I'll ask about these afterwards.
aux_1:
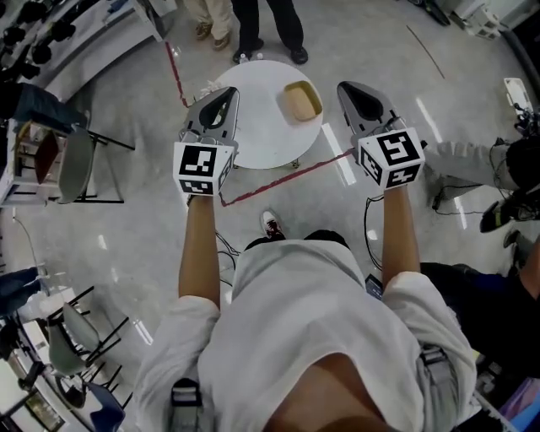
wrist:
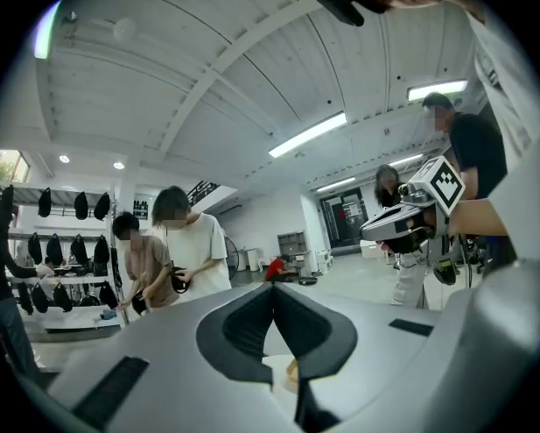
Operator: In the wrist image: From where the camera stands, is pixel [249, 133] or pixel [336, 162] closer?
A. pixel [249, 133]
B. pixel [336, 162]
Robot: A.
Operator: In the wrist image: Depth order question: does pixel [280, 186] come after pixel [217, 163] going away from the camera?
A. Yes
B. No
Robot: A.
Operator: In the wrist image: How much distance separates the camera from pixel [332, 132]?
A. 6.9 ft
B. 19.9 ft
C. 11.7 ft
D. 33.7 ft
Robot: A.
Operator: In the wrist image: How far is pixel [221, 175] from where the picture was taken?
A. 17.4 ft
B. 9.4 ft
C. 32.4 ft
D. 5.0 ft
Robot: B.
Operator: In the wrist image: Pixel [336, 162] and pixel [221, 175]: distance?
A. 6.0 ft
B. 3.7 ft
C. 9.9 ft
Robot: C.
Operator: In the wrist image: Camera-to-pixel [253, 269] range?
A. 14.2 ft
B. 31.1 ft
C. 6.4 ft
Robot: A.
